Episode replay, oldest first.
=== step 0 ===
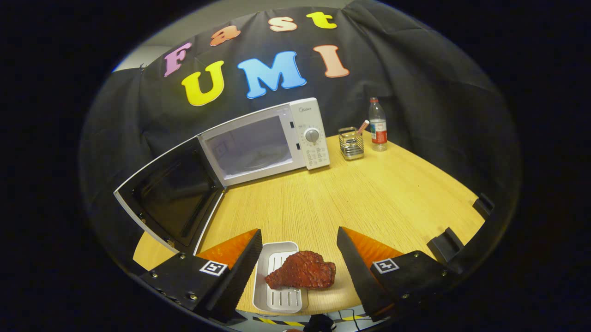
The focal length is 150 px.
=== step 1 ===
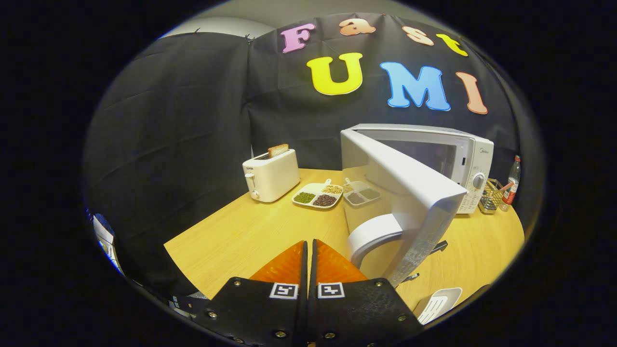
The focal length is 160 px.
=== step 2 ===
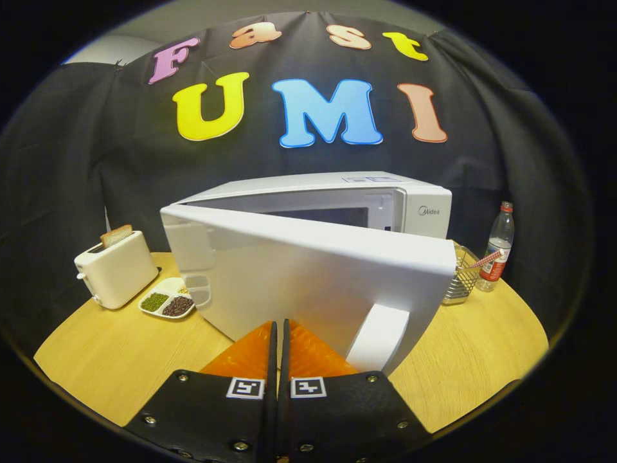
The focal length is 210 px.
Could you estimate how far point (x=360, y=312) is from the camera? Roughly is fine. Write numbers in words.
Eleven centimetres
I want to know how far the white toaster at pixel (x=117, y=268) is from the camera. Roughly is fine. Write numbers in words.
Thirty-three centimetres
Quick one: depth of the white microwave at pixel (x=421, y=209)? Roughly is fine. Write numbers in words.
Twenty-two centimetres
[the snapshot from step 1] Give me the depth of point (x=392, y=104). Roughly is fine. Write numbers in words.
Sixty-one centimetres
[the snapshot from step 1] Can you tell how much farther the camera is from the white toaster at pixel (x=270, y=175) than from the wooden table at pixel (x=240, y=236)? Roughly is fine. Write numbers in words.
Thirteen centimetres
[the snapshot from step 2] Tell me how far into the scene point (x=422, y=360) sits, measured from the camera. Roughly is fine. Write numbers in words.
Twenty-one centimetres
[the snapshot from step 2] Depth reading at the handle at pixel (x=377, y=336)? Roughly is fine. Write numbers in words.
Nine centimetres
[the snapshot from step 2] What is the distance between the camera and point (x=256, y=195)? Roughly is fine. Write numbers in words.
Twenty-four centimetres
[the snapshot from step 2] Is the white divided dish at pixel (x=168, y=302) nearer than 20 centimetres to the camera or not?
No
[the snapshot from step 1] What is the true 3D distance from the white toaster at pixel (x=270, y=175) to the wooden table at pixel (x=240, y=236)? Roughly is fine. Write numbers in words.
Twenty-four centimetres
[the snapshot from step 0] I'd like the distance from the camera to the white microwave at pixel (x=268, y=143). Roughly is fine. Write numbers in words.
Fifty centimetres
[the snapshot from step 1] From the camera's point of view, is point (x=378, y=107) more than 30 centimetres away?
Yes
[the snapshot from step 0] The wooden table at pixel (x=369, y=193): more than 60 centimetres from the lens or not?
No
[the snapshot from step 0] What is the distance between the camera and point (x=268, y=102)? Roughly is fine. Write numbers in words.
Seventy-four centimetres
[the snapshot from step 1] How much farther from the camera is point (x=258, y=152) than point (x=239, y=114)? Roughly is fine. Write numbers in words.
Sixteen centimetres
